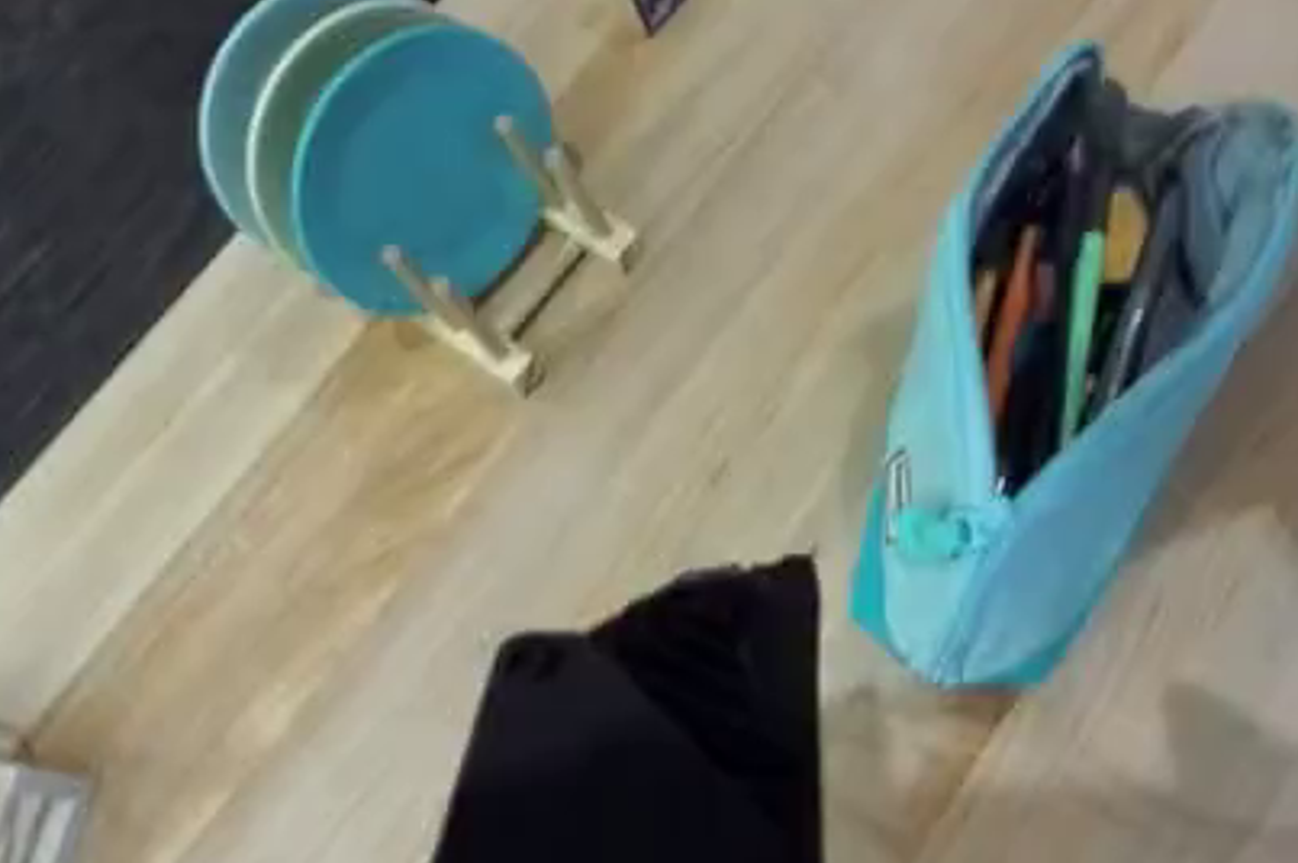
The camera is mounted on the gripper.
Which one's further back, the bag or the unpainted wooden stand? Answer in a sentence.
Comparing the unpainted wooden stand and the bag, the more distant object is the unpainted wooden stand.
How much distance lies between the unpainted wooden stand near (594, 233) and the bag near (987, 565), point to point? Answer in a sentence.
From the unpainted wooden stand near (594, 233) to the bag near (987, 565) it is 236 mm.
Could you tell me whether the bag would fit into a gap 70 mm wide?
No
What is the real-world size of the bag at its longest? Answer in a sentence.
Physically, the bag is about 227 mm in length.
